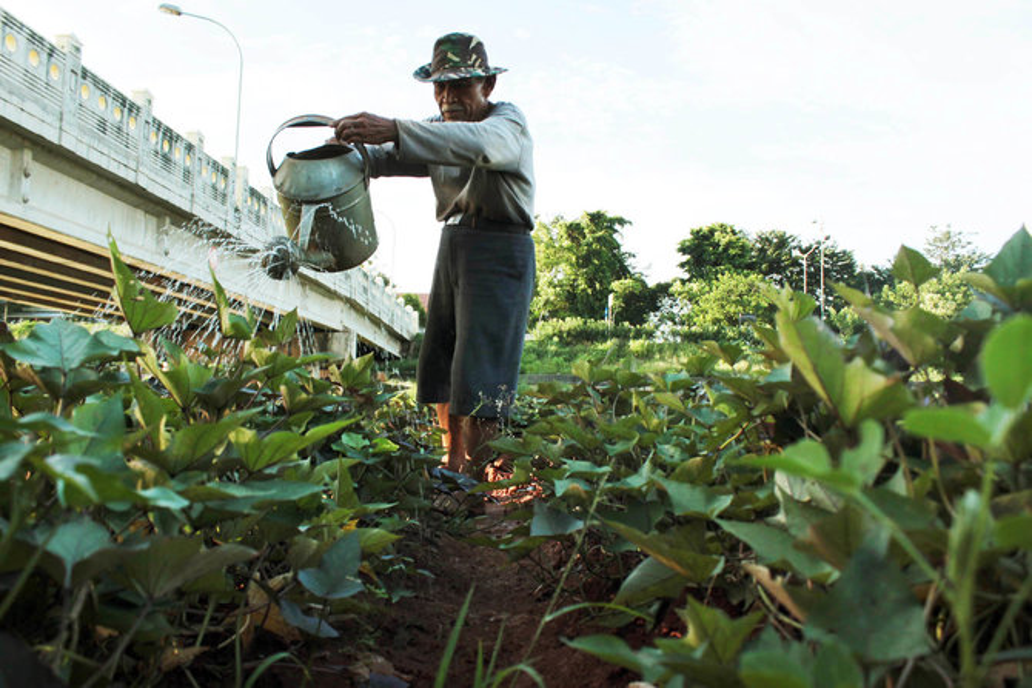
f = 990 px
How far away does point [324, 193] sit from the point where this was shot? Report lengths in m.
About 3.4 meters
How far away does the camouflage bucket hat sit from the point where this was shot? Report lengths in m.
About 3.7 meters
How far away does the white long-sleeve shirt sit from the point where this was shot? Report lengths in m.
About 3.5 meters
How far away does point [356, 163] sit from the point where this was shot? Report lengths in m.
About 3.5 meters
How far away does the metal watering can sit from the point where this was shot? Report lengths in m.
About 3.4 meters
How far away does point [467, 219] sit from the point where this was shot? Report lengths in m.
About 3.8 meters
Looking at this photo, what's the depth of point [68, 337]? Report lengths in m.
About 1.7 meters
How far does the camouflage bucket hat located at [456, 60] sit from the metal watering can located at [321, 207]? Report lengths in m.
About 0.8 meters
